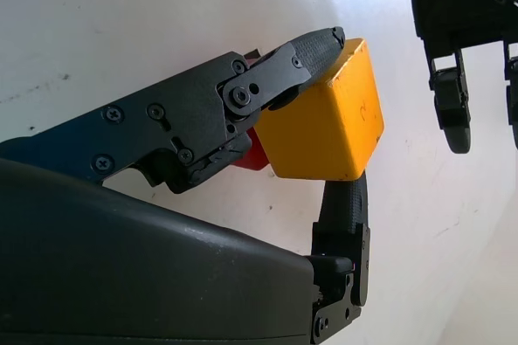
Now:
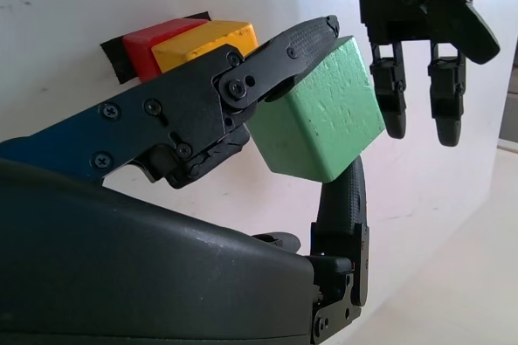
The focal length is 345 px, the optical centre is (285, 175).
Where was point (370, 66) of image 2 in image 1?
[430, 82]
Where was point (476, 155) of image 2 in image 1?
[500, 147]
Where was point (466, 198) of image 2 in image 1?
[498, 193]
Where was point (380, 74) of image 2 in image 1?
[442, 88]
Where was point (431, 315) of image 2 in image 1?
[494, 324]
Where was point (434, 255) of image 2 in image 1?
[479, 258]
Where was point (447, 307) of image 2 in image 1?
[508, 311]
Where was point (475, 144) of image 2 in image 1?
[498, 137]
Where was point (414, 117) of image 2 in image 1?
hidden
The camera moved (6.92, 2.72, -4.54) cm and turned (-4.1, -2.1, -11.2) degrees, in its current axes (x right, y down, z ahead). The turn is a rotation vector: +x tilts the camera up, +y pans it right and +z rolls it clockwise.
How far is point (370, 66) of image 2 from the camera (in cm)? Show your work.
Match in image 1: (430, 82)
Lens distortion: small
With the camera's turn undone = (430, 82) rotated by (4.1, 2.1, 11.2) degrees = (466, 86)
Parallax in x = 466 - 370 = 96 px
Pixels from centre = 466 - 285 = 181 px
Depth = (focal length * move right - pixels from centre * move ahead) / parallax = (345 * 6.92 - 181 * (-4.54)) / 96 = (2387.4 - (-821.74)) / 96 = 3209.14 / 96 = 33.4 cm
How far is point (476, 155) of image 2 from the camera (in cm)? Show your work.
Match in image 1: (500, 147)
Lens distortion: small
With the camera's turn undone = (500, 147) rotated by (4.1, 2.1, 11.2) degrees = (523, 166)
Parallax in x = 523 - 476 = 47 px
Pixels from centre = 523 - 285 = 238 px
Depth = (focal length * move right - pixels from centre * move ahead) / parallax = (345 * 6.92 - 238 * (-4.54)) / 47 = (2387.4 - (-1080.52)) / 47 = 3467.92 / 47 = 73.8 cm
